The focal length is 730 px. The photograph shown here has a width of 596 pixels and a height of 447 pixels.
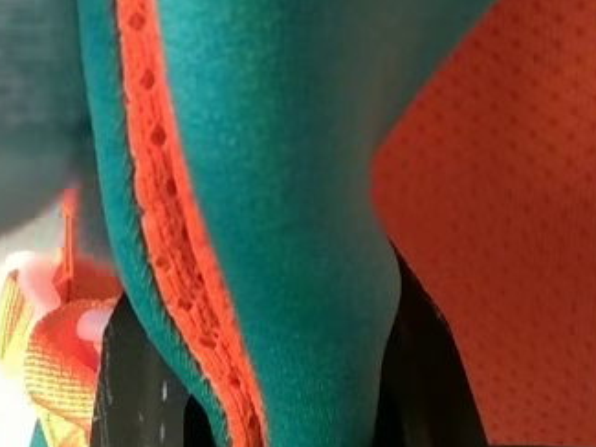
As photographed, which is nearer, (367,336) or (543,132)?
(367,336)

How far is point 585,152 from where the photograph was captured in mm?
123

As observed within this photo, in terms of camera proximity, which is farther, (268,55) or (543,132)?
(543,132)

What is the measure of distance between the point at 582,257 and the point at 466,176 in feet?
0.079

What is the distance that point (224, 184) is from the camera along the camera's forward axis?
0.202 ft

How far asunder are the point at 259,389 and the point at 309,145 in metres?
0.026

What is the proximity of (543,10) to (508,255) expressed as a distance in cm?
4.4

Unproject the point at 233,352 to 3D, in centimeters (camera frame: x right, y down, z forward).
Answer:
(-0.6, 1.3, 7.2)

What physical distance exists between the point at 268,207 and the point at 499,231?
3.15 inches

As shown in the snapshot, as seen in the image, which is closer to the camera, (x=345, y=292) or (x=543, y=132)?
(x=345, y=292)

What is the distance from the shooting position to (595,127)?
0.121 m

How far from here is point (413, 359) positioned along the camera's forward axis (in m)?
0.084

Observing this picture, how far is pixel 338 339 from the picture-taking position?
0.072 metres

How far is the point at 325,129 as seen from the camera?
0.062 m

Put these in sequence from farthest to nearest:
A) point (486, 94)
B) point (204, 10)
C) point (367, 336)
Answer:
point (486, 94) > point (367, 336) > point (204, 10)

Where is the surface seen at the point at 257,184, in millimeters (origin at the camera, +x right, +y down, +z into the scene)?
(-4, -3, 61)

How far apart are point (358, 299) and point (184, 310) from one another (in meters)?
0.017

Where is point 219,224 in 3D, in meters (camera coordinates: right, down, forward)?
(-0.007, 0.000, 0.064)

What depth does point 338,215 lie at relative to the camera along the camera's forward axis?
0.067 meters

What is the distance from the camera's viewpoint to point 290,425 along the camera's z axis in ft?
0.242

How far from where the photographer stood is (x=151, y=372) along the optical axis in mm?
81

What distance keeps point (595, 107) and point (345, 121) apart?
71mm

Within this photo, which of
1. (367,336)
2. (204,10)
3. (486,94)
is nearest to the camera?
(204,10)
